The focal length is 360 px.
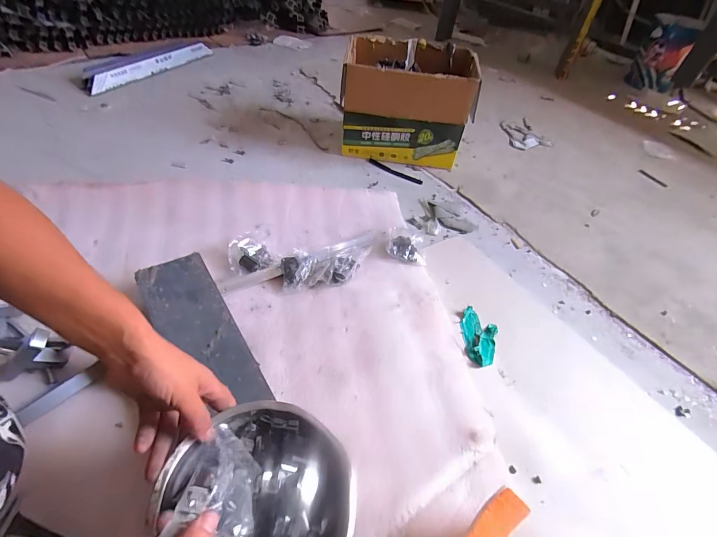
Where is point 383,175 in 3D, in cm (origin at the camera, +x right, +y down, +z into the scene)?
(6.6, -24.8, 96.0)

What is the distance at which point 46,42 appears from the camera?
1.266 metres

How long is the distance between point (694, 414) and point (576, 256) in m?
0.352

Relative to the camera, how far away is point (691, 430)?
55.7 centimetres

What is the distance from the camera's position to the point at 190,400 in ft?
1.156

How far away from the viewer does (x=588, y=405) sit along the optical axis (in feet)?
1.862

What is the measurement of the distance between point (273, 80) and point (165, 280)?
1.072m

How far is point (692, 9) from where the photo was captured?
1818 millimetres

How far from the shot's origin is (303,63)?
5.147 feet

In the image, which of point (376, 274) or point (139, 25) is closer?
point (376, 274)

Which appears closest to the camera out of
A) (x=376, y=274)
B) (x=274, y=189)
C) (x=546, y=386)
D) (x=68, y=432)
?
(x=68, y=432)

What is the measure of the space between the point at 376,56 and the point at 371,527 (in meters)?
1.099

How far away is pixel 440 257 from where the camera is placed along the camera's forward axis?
770 millimetres

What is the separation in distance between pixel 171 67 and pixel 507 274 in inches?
52.86

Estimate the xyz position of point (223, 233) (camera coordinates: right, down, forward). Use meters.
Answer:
(-0.272, -0.072, 0.728)

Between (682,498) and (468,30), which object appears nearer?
(682,498)

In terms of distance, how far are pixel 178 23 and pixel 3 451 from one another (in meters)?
1.723

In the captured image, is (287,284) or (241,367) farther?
(287,284)

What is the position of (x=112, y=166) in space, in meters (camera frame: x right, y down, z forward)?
(-0.630, -0.262, 0.924)

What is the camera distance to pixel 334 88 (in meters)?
1.358

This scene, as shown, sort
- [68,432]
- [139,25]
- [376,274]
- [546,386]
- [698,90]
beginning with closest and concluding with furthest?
1. [68,432]
2. [546,386]
3. [376,274]
4. [139,25]
5. [698,90]

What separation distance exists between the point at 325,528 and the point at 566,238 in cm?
79.4

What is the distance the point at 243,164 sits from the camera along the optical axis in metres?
0.943
